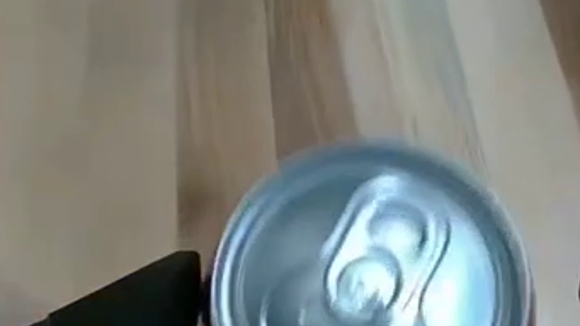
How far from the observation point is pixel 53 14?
0.285m

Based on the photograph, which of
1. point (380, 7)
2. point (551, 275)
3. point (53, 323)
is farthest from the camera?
point (380, 7)

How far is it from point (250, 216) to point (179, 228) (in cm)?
13.7

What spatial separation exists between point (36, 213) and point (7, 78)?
7.2 centimetres

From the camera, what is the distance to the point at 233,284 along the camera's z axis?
3.82 inches

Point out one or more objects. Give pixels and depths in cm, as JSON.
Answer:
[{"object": "red Fanta can", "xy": [369, 301], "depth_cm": 9.1}]

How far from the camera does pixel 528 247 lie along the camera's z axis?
0.211 meters

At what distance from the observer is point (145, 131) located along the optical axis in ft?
0.828

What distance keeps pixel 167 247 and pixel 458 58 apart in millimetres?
152

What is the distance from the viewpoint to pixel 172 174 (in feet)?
0.796

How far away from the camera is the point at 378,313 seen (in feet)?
0.297

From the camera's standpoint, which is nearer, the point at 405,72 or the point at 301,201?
the point at 301,201

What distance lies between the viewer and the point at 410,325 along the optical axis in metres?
0.090

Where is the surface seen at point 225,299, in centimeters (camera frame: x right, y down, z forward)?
(-1.1, 2.4, 9.6)

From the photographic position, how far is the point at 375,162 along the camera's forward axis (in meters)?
0.103

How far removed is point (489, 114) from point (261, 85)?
0.336 ft

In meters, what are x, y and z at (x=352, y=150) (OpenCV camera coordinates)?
(0.012, -0.002, 0.105)

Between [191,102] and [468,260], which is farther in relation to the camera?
[191,102]
